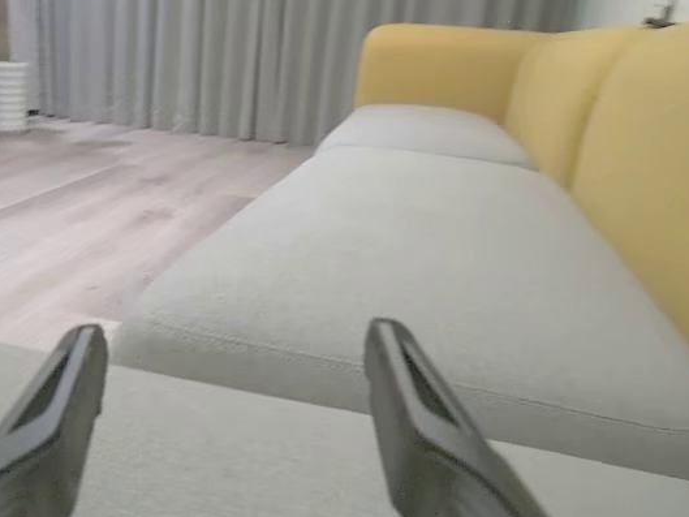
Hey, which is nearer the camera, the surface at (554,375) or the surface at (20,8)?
surface at (554,375)
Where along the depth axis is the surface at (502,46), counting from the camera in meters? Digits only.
2.67
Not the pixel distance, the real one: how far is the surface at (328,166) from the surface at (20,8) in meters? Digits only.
3.19
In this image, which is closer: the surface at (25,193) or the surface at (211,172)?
surface at (25,193)
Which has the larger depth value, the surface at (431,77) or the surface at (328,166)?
surface at (431,77)
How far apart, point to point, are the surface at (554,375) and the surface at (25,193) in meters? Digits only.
2.09
